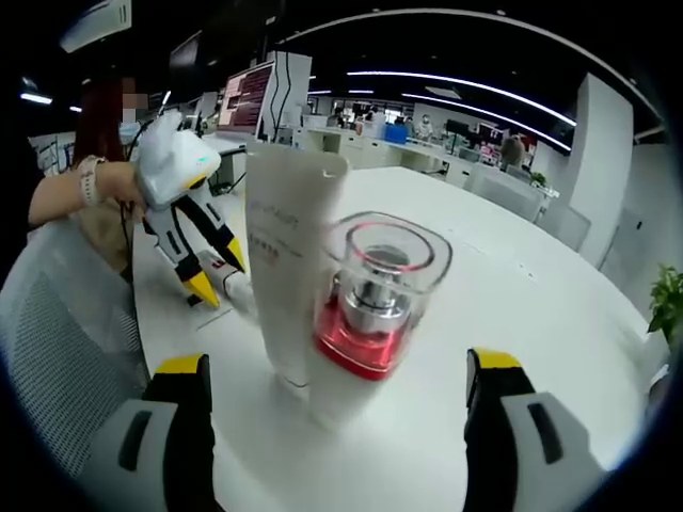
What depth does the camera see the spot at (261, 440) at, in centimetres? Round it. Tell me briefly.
12 centimeters from the camera.

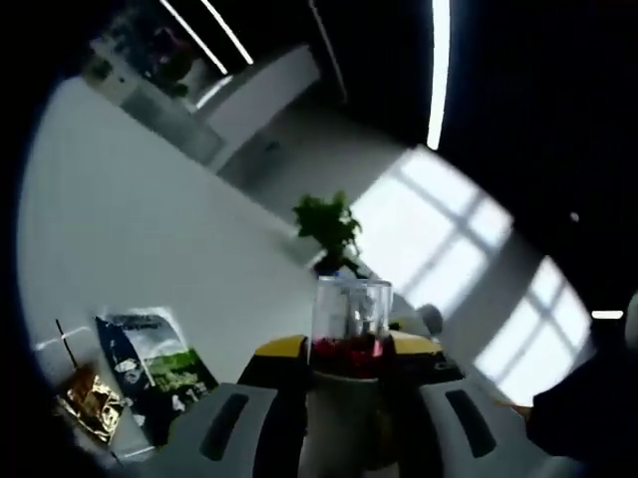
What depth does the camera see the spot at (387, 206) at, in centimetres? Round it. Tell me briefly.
238 centimeters from the camera.

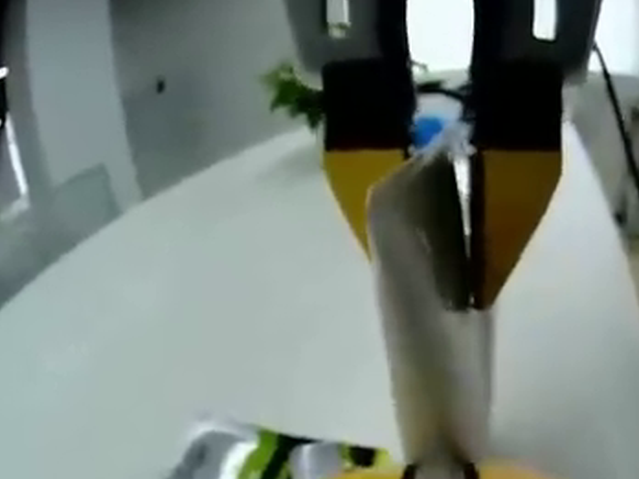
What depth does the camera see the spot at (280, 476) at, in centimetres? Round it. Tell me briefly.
21 centimeters from the camera.

